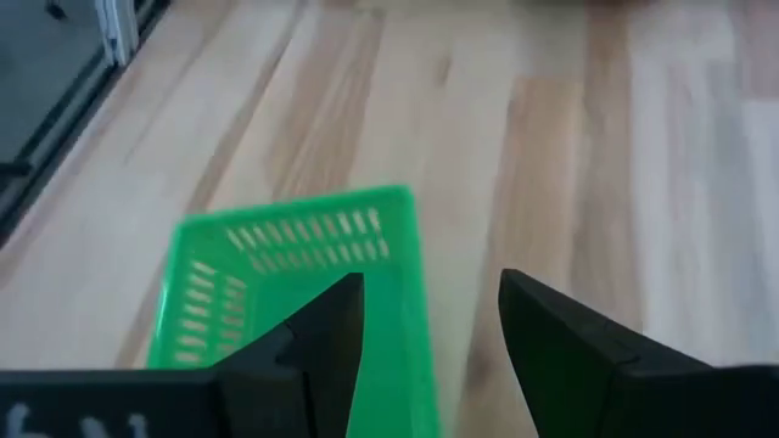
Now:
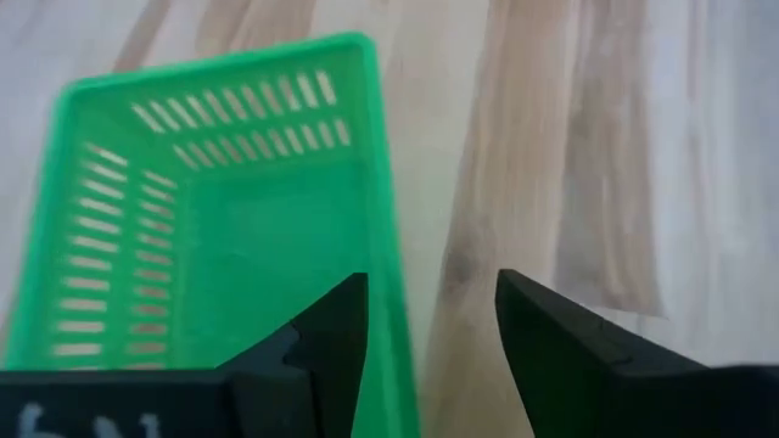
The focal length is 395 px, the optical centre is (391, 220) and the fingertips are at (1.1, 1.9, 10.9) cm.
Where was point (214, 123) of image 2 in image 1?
[284, 243]
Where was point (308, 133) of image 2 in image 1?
[356, 248]
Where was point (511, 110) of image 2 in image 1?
[523, 228]
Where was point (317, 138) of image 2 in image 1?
[363, 252]
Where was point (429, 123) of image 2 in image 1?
[453, 237]
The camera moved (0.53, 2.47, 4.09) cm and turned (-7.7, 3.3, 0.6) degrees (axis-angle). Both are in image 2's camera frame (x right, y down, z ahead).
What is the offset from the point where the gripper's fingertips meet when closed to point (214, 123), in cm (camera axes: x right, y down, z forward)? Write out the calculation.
Same point in image 1: (284, 243)
Lens distortion: small
With the camera's turn undone = (284, 243) rotated by (7.7, -3.3, -0.6) degrees = (259, 191)
Parallax in y = 191 - 123 = 68 px
Pixels from centre = 191 - 220 = -29 px
Depth = (focal length × move down - pixels from centre × move ahead) / parallax = (395 × 2.47 - (-29) × 4.09) / 68 = (975.65 - (-118.61)) / 68 = 1094.26 / 68 = 16.1 cm
Right of the camera = (x - centre x) × depth / focal length = (214 - 391) × 16.1 / 395 = -7.2 cm
Down from the camera = (y - centre y) × depth / focal length = (123 - 220) × 16.1 / 395 = -4.0 cm
Offset = (right, down, depth) - fingertips = (-7.2, -4.0, 16.1) - (1.1, 1.9, 10.9) = (-8.3, -5.9, 5.2) cm
Would the fingertips close on that exact spot? no
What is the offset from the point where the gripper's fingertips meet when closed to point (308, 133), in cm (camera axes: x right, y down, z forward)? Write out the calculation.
Same point in image 1: (356, 248)
Lens distortion: small
With the camera's turn undone = (356, 248) rotated by (7.7, -3.3, -0.6) degrees = (333, 195)
Parallax in y = 195 - 133 = 62 px
Pixels from centre = 195 - 220 = -25 px
Depth = (focal length × move down - pixels from centre × move ahead) / parallax = (395 × 2.47 - (-25) × 4.09) / 62 = (975.65 - (-102.25)) / 62 = 1077.9 / 62 = 17.4 cm
Right of the camera = (x - centre x) × depth / focal length = (308 - 391) × 17.4 / 395 = -3.7 cm
Down from the camera = (y - centre y) × depth / focal length = (133 - 220) × 17.4 / 395 = -3.8 cm
Offset = (right, down, depth) - fingertips = (-3.7, -3.8, 17.4) - (1.1, 1.9, 10.9) = (-4.8, -5.7, 6.5) cm
Would the fingertips close on that exact spot? no
